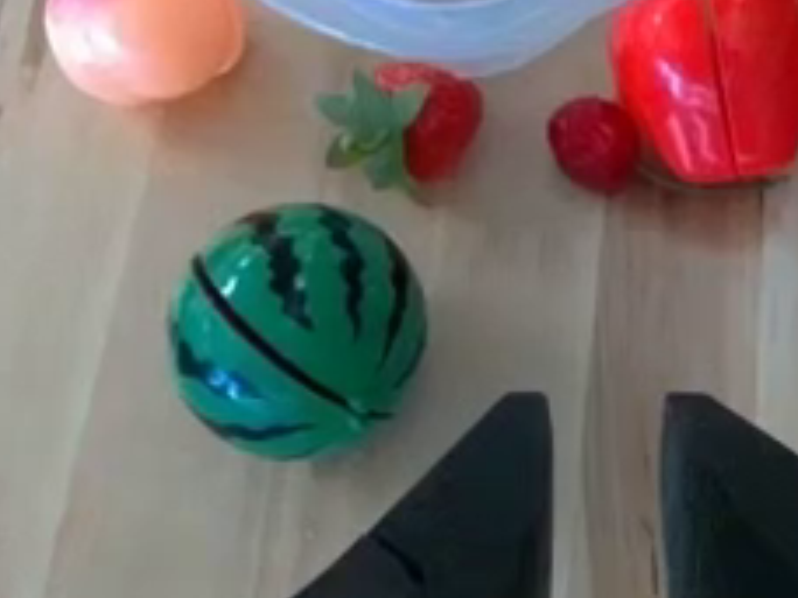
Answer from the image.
What's the minimum gripper opening that fits around the striped green ball at x=299, y=312 (cm)?
5.5 cm.
How much jaw opening does the small red berry at x=589, y=134 require (cm)?
2.4 cm.
Estimate the strawberry at x=411, y=117's real width, not how big it looks in the image. [cm]
3.7 cm.
